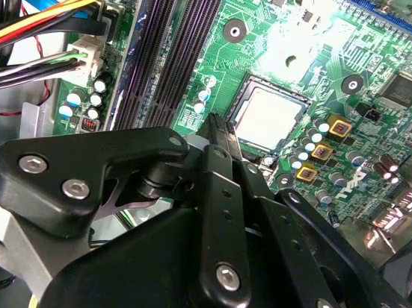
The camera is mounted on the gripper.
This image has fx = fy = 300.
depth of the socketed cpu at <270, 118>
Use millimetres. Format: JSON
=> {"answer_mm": 177}
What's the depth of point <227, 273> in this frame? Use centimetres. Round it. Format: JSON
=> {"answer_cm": 6}
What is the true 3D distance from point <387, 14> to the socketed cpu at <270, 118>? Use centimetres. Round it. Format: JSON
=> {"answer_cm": 7}
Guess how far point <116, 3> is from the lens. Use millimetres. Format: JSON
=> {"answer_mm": 144}
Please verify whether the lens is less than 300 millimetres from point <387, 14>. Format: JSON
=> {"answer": true}
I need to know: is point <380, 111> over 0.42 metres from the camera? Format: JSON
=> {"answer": false}
